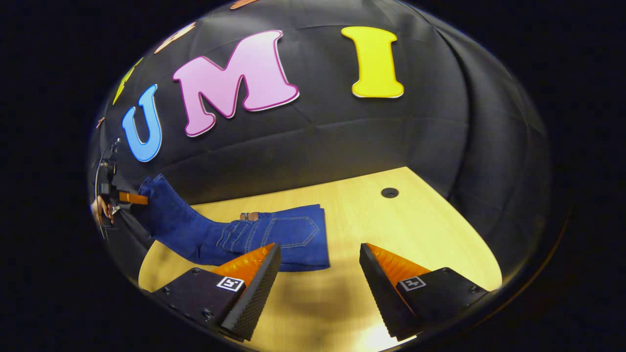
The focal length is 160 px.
Operator: Can you see whether the point at column 382, row 105 or the point at column 296, row 289 is farther from the camera?
Robot: point at column 382, row 105
Operator: The point at column 194, row 198 closer than the point at column 212, row 141? True or false?
Robot: false
Operator: How far is the point at column 424, row 192 from me, looking through this camera? (in millimeters) Number only.
Robot: 382
Operator: Is the camera closer to the point at column 282, row 233 than to the point at column 353, row 151? True or false?
Robot: true
Operator: Checking: how far is the point at column 353, row 151 from the point at column 194, row 198? (in millimeters) Number only.
Robot: 683
Operator: Could you work out the distance between the point at column 212, row 141 and the point at column 282, row 233? (in millimeters) Number only.
Robot: 379
